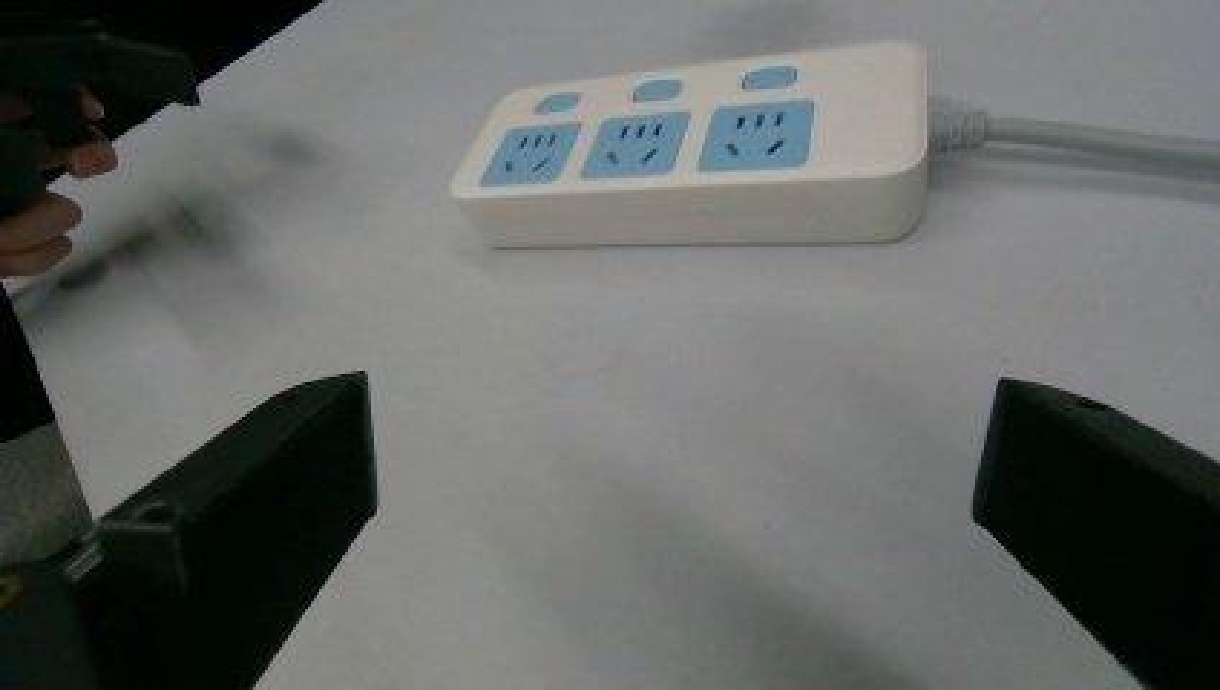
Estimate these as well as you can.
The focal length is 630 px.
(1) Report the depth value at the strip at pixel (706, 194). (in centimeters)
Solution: About 19.6 centimeters
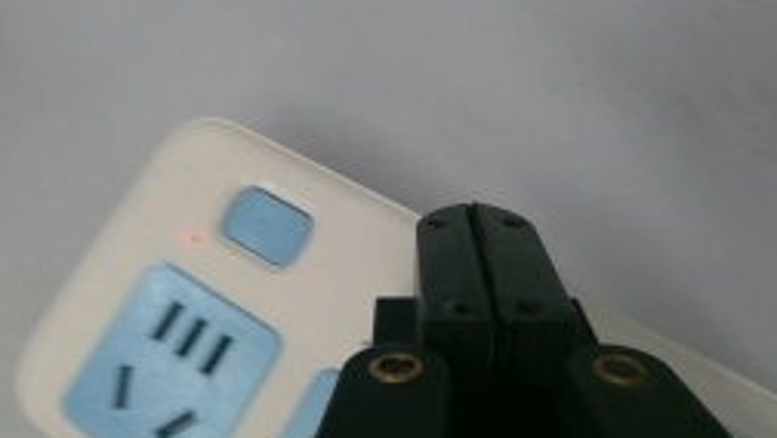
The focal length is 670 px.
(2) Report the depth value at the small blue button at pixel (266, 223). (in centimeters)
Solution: About 12.6 centimeters
